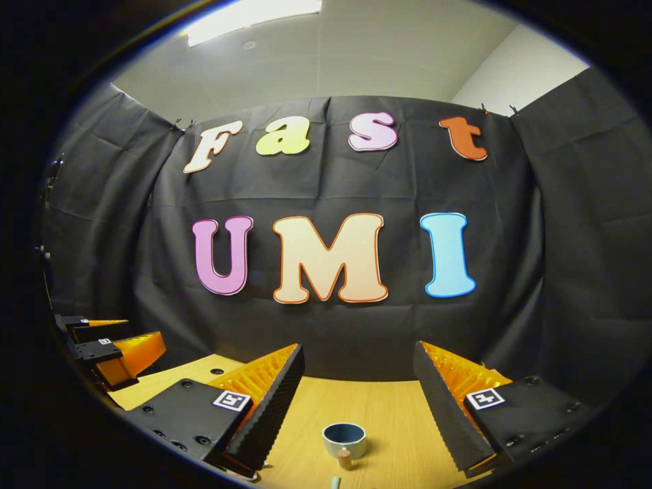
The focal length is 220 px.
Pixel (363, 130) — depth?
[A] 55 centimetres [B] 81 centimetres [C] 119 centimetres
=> [B]
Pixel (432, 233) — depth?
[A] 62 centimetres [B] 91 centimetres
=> [A]
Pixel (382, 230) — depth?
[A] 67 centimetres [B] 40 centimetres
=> [A]
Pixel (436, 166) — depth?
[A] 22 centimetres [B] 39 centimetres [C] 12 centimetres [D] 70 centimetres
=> [D]
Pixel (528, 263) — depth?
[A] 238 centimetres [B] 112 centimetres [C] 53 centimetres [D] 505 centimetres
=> [C]
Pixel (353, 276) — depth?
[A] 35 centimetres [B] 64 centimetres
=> [B]
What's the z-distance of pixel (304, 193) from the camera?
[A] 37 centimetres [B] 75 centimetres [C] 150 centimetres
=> [B]
